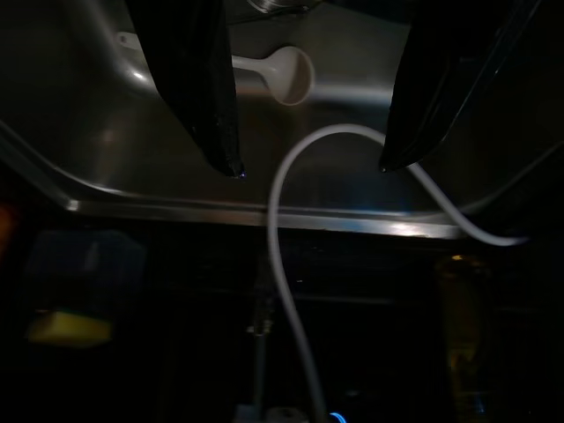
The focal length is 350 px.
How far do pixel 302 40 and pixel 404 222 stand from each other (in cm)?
26.6

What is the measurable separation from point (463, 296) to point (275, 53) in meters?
0.411

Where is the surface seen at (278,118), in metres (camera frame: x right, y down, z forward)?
(0.000, -0.144, 0.494)

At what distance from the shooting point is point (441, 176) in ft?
1.401

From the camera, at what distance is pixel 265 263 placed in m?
0.452

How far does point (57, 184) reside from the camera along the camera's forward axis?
1.376 ft

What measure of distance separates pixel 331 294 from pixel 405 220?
0.154 m

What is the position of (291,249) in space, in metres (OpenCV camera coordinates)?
(0.017, 0.041, 0.491)

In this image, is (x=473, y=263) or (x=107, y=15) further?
(x=473, y=263)

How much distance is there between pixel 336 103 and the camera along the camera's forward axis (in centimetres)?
49.5

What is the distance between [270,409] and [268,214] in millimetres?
226

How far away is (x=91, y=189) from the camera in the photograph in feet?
1.407

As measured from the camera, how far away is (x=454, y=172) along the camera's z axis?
1.377 feet

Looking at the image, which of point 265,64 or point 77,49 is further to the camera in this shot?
point 265,64

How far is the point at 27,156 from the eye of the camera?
36.4 cm

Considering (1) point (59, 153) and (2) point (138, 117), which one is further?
(2) point (138, 117)

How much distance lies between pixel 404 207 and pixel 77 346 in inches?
18.11

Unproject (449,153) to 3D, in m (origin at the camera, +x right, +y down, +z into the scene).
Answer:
(0.211, -0.082, 0.426)

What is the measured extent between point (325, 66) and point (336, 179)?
0.509ft

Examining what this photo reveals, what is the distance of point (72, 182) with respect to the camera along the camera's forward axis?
1.369 ft

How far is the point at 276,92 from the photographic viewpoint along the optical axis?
0.484 metres
